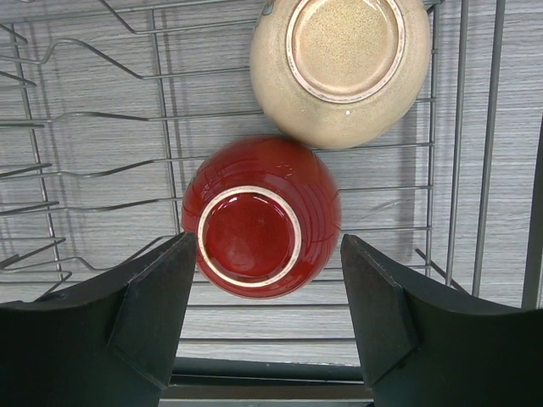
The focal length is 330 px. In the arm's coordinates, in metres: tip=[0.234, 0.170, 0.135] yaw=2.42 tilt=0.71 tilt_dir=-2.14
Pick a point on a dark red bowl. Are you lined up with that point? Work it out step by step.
Dark red bowl: pixel (261, 217)
Spot straight below the gripper: (275, 225)
Offset right in the image ≈ -0.008 m
Offset up in the image ≈ 0.004 m
Image right, in the arm's axes = (cos(yaw), sin(yaw)) = (cos(2.42), sin(2.42)) = (-0.751, 0.661)
Image up, in the arm's axes = (-sin(yaw), cos(yaw)) = (-0.661, -0.751)
Move = offset right × image right + offset up × image up = -0.008 × (-0.751, 0.661) + 0.004 × (-0.661, -0.751) = (0.003, -0.008) m
New position = tip + move = (0.234, 0.170) + (0.003, -0.008) = (0.237, 0.162) m
Length of the move = √(0.003² + (-0.008)²) = 0.009 m
Lined up (within 0.02 m)? 0.009 < 0.02, so yes
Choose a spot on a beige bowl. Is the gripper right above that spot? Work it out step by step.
Beige bowl: pixel (342, 66)
Spot straight below the gripper: (275, 225)
Offset right in the image ≈ 0.033 m
Offset up in the image ≈ 0.082 m
Image right, in the arm's axes = (cos(yaw), sin(yaw)) = (cos(2.42), sin(2.42)) = (-0.751, 0.661)
Image up, in the arm's axes = (-sin(yaw), cos(yaw)) = (-0.661, -0.751)
Move = offset right × image right + offset up × image up = 0.033 × (-0.751, 0.661) + 0.082 × (-0.661, -0.751) = (-0.079, -0.040) m
New position = tip + move = (0.234, 0.170) + (-0.079, -0.040) = (0.155, 0.130) m
Length of the move = √((-0.079)² + (-0.040)²) = 0.089 m
Lined up (within 0.02 m)? 0.089 ≥ 0.02, so no
